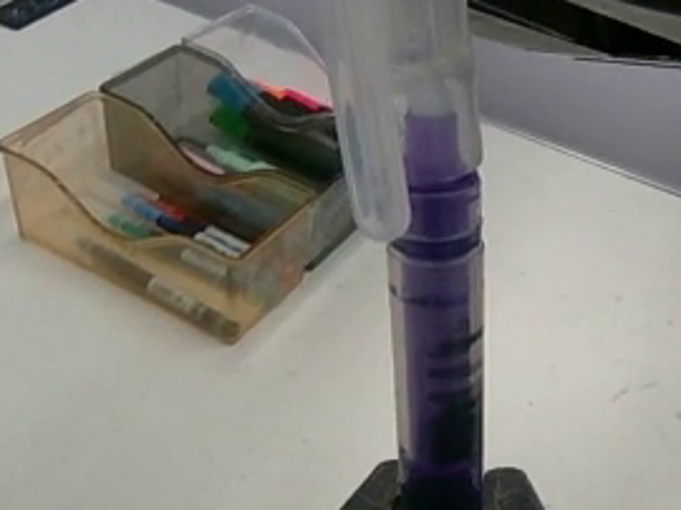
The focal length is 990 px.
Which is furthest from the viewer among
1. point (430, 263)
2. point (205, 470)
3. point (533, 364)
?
point (533, 364)

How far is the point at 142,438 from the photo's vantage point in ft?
1.67

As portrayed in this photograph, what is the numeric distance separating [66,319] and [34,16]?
0.35 m

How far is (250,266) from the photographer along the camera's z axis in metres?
0.54

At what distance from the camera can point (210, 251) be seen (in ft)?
1.75

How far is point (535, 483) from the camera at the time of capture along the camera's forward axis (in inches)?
19.99

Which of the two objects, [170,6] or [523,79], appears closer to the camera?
[523,79]

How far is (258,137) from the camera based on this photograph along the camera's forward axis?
2.301 ft

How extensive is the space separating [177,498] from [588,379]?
24.7cm

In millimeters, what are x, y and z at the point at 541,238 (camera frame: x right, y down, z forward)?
(138, -11, 678)

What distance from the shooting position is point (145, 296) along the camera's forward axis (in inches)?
23.22

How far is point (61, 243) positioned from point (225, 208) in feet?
0.32

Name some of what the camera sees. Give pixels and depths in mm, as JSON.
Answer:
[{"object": "thin purple pen", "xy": [437, 496], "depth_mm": 113}]

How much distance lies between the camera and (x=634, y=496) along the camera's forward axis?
0.51 metres

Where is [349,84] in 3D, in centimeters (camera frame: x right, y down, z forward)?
(0.1, -1.5, 9.4)

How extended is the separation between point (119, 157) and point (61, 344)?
144 millimetres

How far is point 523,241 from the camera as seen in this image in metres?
0.67

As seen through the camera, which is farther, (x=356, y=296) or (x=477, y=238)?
(x=356, y=296)
